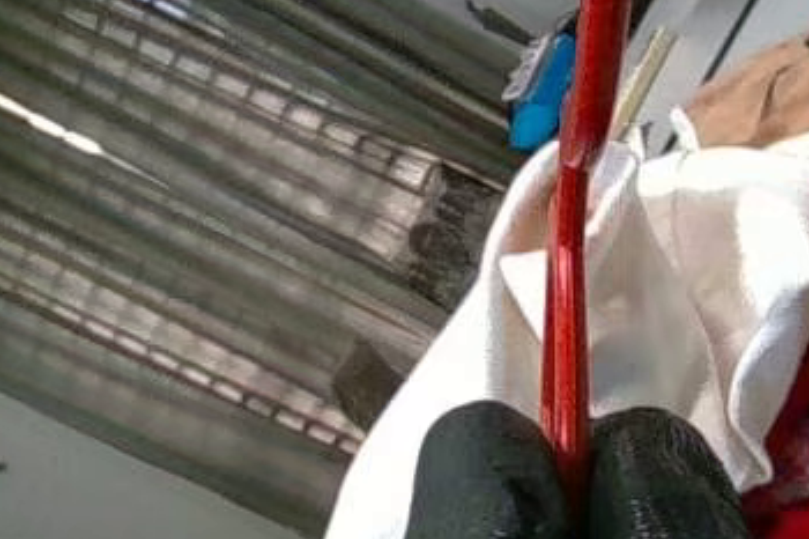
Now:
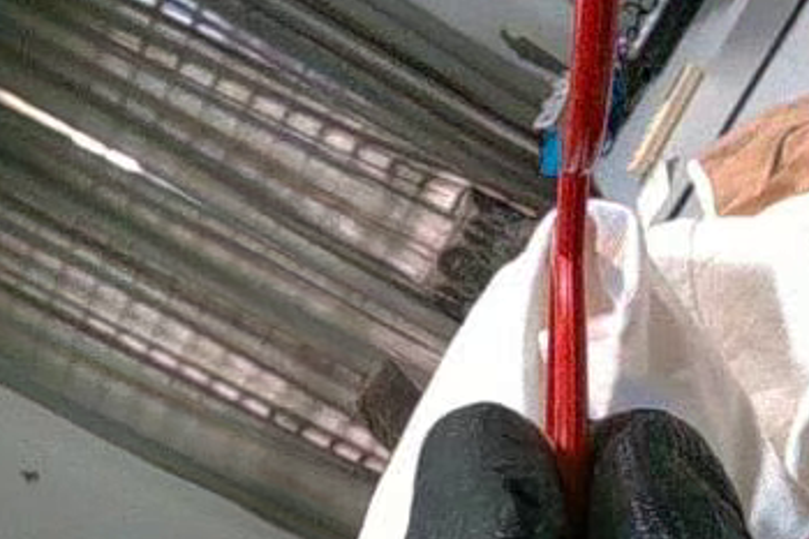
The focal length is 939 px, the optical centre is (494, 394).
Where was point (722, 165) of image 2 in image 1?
[707, 112]
